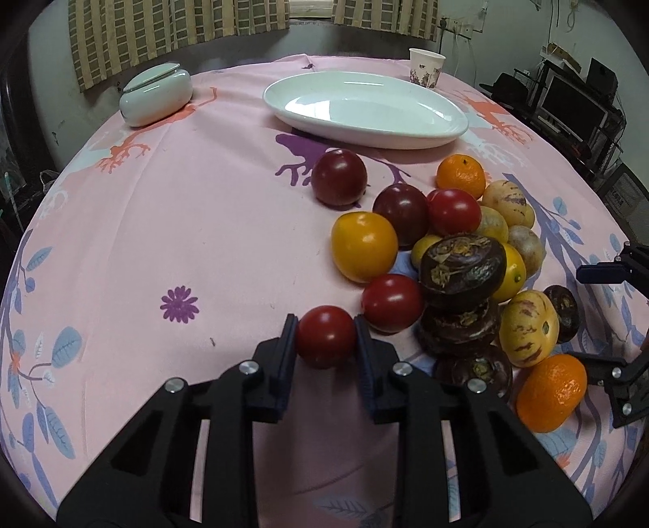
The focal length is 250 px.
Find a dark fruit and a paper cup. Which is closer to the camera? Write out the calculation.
Dark fruit: pixel (402, 204), depth ≈ 14.0 cm
Paper cup: pixel (426, 63), depth ≈ 32.2 cm
Depths: 14.0 < 32.2
Answer: dark fruit
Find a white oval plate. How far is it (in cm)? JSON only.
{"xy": [359, 109], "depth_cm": 28.3}
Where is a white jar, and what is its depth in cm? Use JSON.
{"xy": [161, 90], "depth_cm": 25.7}
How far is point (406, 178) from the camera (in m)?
0.19
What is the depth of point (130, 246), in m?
0.15
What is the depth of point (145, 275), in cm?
13.4
